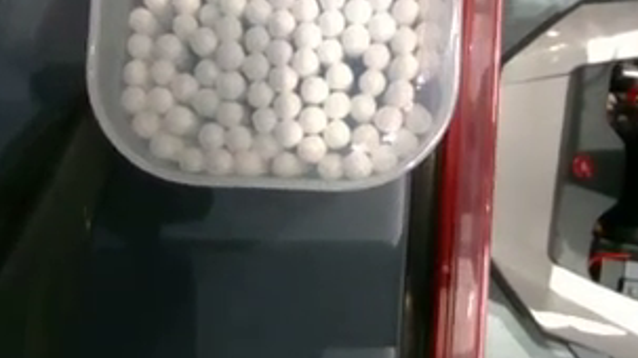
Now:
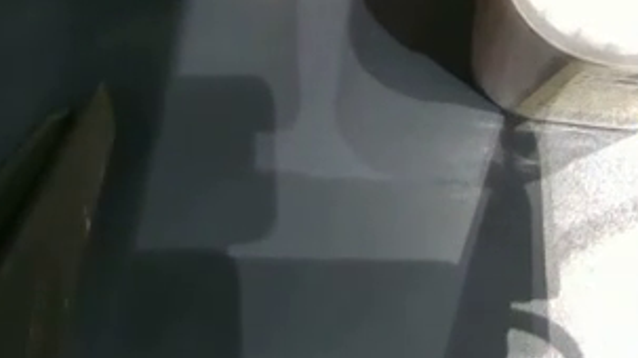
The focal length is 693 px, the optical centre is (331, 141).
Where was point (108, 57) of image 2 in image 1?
out of view
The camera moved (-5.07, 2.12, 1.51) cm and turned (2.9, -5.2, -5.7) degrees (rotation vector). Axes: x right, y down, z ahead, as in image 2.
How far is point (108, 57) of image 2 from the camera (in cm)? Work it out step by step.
Same point in image 1: out of view, so can't triangulate
Depth ≈ 19.0 cm
